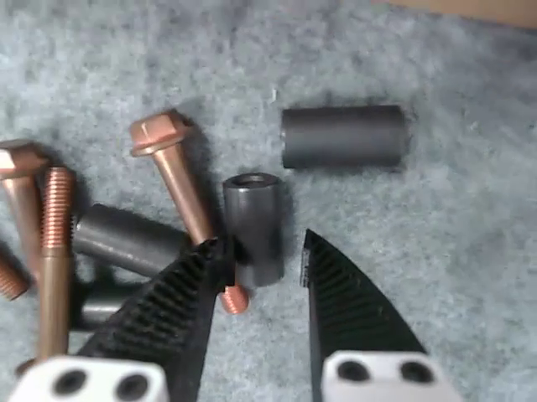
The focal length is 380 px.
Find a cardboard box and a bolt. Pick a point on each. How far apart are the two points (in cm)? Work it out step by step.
Cardboard box: pixel (518, 12), depth ~ 10.1 cm
Bolt: pixel (23, 159), depth ~ 12.1 cm
Gap in the image plane ~ 14.9 cm
Depth gap = 12.1 - 10.1 = 2.0 cm
Straight-line distance = sqrt(gap in the image plane**2 + depth gap**2) = sqrt(14.9**2 + 2.0**2) = 15.0 cm
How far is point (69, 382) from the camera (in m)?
0.07
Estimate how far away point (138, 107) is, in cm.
12.4
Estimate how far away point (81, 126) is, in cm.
12.9
